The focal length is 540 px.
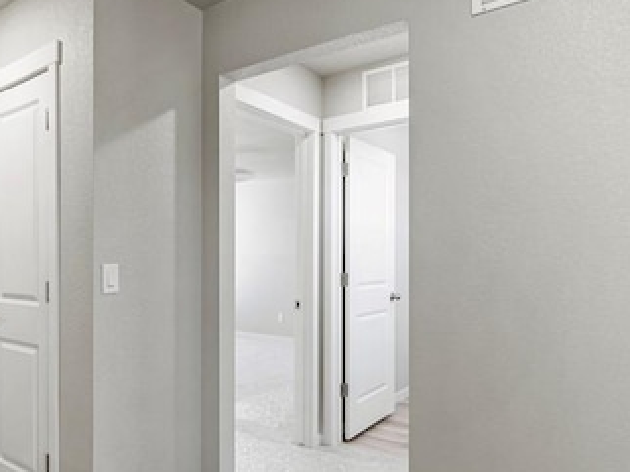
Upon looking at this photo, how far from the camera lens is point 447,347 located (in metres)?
1.97

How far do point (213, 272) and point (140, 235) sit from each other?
44 centimetres

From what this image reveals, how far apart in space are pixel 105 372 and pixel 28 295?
2.08 feet

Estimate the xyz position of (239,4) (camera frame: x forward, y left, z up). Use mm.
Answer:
(2609, 375, 1069)

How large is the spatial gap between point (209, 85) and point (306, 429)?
2.28 meters

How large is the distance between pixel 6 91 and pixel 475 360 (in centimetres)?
245

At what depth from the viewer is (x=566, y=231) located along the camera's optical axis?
1810 mm

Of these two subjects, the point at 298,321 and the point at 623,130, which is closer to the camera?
the point at 623,130

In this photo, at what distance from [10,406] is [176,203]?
130 cm

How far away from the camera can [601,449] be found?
1716 millimetres

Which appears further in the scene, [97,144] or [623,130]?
[97,144]

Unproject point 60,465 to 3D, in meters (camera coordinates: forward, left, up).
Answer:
(2.16, 1.11, -1.00)

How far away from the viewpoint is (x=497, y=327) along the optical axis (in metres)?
1.89

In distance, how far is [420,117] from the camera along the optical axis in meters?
2.08

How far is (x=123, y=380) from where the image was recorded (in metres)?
2.19

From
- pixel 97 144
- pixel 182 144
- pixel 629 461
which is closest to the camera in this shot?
pixel 629 461

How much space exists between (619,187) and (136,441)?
2.02 meters

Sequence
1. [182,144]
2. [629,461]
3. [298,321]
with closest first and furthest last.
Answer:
[629,461], [182,144], [298,321]

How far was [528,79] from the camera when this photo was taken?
6.22 feet

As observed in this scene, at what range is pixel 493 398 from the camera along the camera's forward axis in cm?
188

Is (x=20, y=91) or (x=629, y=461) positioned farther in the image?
(x=20, y=91)

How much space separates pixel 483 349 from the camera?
191 cm

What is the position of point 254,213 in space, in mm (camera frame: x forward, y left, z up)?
(8836, 1032, 341)
